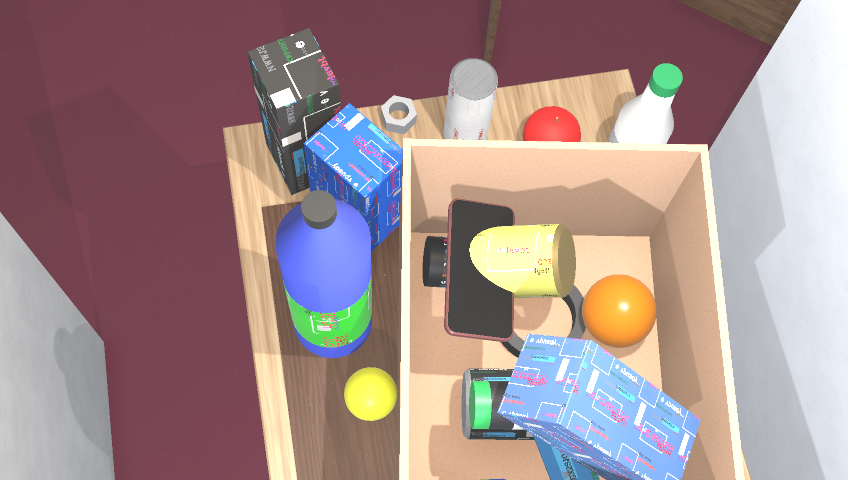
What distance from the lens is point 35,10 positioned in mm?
2210

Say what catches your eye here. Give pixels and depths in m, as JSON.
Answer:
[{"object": "box", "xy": [598, 410], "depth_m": 0.922}, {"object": "ball", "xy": [370, 394], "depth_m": 1.120}]

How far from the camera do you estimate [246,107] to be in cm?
214.2

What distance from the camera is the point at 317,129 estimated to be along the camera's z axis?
1.154m

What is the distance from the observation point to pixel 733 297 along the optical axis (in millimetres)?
1657

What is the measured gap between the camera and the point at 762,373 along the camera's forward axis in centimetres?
159.3

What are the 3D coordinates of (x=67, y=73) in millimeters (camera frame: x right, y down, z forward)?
(-714, -333, 2156)

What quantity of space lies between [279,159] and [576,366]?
47.5cm

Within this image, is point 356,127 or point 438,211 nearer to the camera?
point 356,127

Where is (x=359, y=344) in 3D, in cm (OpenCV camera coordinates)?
(-7.1, 11.5, 118.6)

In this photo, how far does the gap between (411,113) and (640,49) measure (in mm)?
1074

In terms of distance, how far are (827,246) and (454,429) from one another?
0.533 meters

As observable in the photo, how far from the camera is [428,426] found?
3.815 ft

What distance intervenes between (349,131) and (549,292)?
0.868 ft

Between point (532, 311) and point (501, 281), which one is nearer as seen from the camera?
point (501, 281)

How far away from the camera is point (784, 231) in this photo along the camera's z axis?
4.737 feet

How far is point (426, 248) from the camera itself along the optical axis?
118.5 cm

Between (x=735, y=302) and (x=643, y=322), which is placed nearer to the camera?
(x=643, y=322)
